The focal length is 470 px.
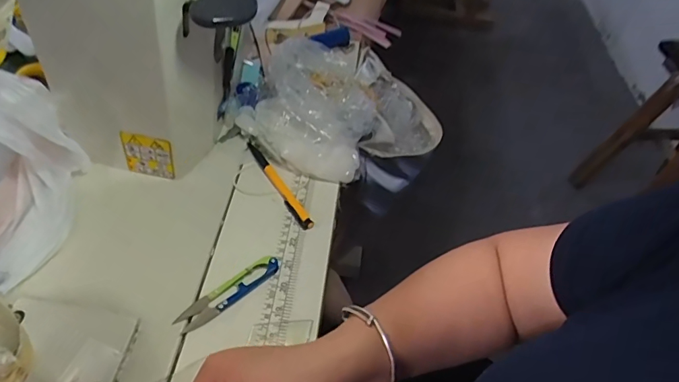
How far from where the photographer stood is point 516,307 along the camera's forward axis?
14.04 inches

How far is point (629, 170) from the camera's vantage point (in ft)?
4.818

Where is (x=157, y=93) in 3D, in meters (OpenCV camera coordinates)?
(-0.160, -0.087, 0.411)

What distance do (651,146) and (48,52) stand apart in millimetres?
1597

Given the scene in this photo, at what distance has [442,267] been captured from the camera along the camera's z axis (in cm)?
37.9

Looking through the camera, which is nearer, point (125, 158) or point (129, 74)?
point (129, 74)

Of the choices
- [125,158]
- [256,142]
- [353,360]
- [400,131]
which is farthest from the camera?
[400,131]

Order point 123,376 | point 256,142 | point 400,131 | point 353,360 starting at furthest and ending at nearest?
point 400,131 > point 256,142 > point 123,376 > point 353,360

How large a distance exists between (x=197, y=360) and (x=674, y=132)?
1.583 metres

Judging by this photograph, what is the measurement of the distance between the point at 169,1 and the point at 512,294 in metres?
0.348

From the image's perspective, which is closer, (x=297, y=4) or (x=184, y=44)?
(x=184, y=44)

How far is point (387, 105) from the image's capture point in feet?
2.148

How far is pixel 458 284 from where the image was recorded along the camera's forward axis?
359 mm

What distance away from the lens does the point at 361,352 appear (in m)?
0.308

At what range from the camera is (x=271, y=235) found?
50.7 centimetres

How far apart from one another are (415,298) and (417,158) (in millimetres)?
308

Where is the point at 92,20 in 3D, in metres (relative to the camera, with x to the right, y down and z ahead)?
(-0.195, -0.135, 0.367)

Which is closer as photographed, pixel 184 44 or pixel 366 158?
pixel 184 44

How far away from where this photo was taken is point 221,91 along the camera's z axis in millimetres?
517

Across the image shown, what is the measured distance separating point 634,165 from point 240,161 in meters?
1.394

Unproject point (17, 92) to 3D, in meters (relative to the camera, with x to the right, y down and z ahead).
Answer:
(-0.253, -0.077, 0.365)

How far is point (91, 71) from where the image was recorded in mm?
402

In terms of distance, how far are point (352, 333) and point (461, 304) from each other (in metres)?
0.086
